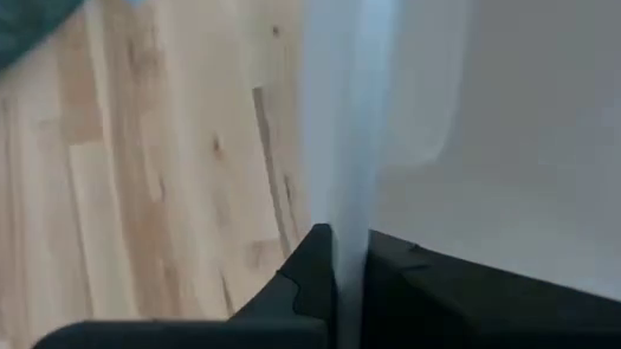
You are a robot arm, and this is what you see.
The point at (45, 247) is how far from the camera? Answer in mm. Leave out the unit.
420
The point at (155, 178) is how far from the camera? Answer in mm. Leave out the unit.
418
The point at (40, 137) is how far from the camera? Answer in mm. Leave out the unit.
428
The point at (215, 129) is how far from the camera? Answer in mm. Leave out the unit.
417
The point at (180, 221) is how far from the camera? Answer in mm. Leave out the unit.
413
